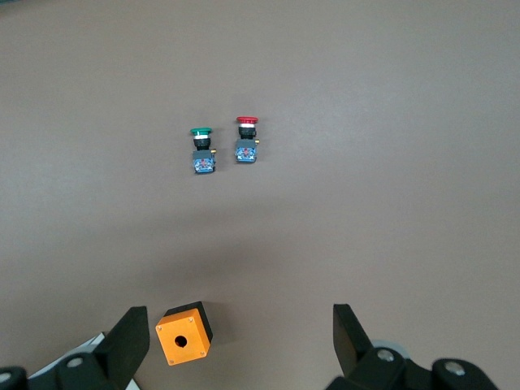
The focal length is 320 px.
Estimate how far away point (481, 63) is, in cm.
53.0
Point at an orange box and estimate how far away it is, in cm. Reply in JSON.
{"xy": [183, 333], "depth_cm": 54.5}
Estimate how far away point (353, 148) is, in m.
0.557
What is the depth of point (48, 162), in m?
0.584
